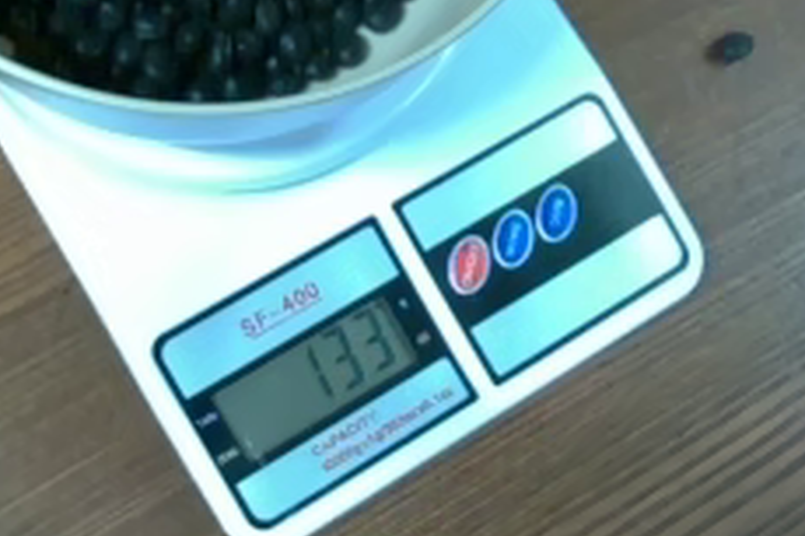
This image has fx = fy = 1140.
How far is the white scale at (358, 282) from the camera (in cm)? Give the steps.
Physical size ≈ 15.0 cm
Opposite edges: (101, 313), (578, 40)
Apparent size = √((578 - 101)² + (313 - 40)²) = 550 px
Depth = focal length · physical size / apparent size = 1140 · 15.0 / 550 = 31.1 cm
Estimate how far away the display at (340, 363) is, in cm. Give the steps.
Physical size ≈ 5.2 cm
Opposite edges: (231, 432), (400, 326)
Apparent size = √((400 - 231)² + (432 - 326)²) = 199 px
Depth = focal length · physical size / apparent size = 1140 · 5.2 / 199 = 29.8 cm
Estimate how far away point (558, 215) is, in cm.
30.8
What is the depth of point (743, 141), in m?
0.343
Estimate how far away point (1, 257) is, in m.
0.307
